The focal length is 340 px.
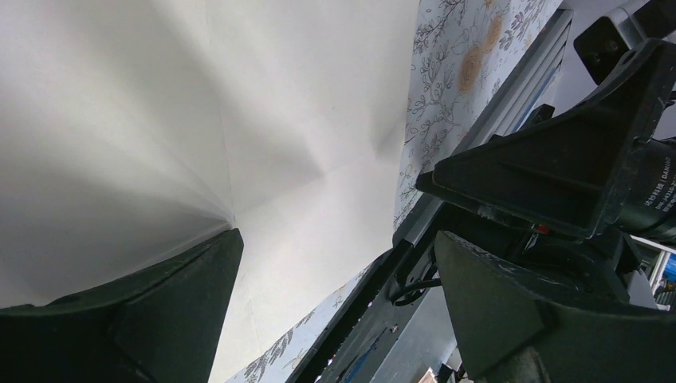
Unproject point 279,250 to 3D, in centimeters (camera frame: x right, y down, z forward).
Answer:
(-3.1, 2.9, 17.9)

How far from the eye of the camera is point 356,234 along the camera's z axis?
23.4cm

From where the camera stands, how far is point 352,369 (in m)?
0.323

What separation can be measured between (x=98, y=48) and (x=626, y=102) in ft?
0.720

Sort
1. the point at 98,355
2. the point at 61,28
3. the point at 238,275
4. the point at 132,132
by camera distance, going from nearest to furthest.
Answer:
the point at 98,355 → the point at 61,28 → the point at 132,132 → the point at 238,275

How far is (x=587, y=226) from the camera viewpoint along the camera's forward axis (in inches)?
6.38

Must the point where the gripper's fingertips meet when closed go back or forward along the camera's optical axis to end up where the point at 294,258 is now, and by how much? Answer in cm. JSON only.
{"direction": "forward", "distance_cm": 4.3}

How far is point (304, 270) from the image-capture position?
0.204 m

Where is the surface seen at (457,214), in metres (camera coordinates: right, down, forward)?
(0.115, 0.019, 0.335)

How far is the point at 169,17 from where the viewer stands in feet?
0.330

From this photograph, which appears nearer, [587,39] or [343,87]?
[343,87]

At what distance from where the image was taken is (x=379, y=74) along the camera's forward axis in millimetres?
186

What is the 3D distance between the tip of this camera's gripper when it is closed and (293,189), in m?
0.036

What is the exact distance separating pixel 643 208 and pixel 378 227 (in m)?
0.159

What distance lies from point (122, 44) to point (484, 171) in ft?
0.553

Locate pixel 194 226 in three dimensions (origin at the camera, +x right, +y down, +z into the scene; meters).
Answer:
(-0.057, 0.012, 0.135)

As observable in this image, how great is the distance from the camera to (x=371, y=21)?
166 mm

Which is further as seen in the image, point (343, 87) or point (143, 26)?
point (343, 87)

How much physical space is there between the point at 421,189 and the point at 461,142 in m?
0.089

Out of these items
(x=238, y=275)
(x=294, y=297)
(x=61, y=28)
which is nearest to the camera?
(x=61, y=28)

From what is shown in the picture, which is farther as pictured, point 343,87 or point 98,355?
point 343,87

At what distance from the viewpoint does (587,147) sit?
0.173 metres

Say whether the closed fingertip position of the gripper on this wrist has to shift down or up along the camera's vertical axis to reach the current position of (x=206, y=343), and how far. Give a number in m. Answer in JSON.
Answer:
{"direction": "down", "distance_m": 0.031}

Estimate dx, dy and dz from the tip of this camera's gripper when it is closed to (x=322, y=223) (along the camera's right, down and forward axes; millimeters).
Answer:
(-8, -2, 51)

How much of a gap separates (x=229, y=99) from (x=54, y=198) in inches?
2.42

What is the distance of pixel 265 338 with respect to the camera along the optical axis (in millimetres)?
200

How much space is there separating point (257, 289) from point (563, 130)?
17.9 centimetres
